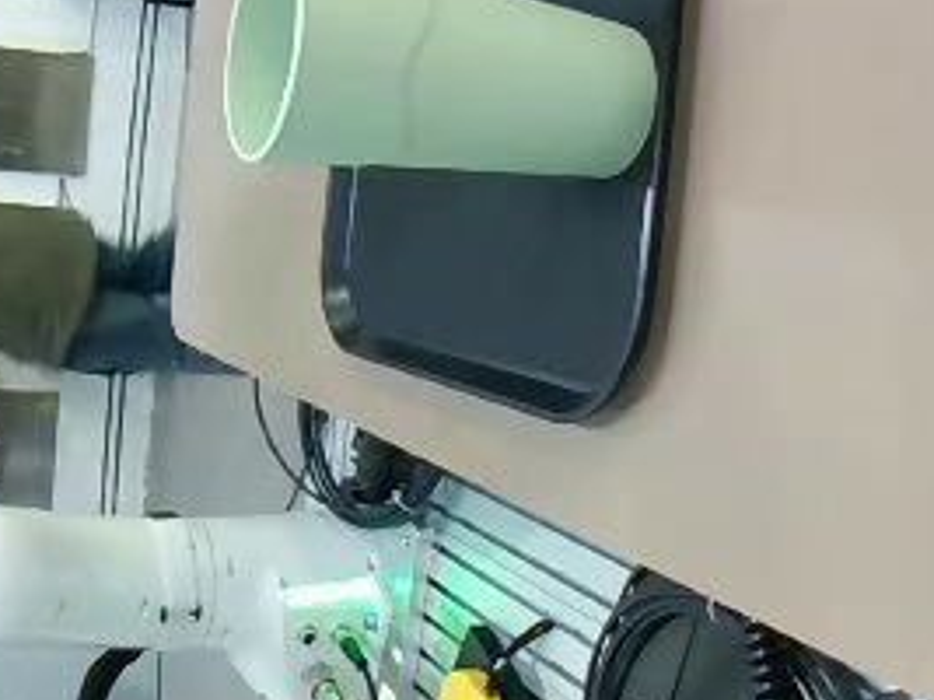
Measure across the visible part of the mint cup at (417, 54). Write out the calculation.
Real size ≈ 17.1 cm
Opposite edges: (230, 47), (653, 65)
Apparent size = √((653 - 230)² + (65 - 47)²) = 423 px
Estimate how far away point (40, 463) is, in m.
4.450
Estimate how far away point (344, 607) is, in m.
1.008
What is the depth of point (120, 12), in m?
4.321
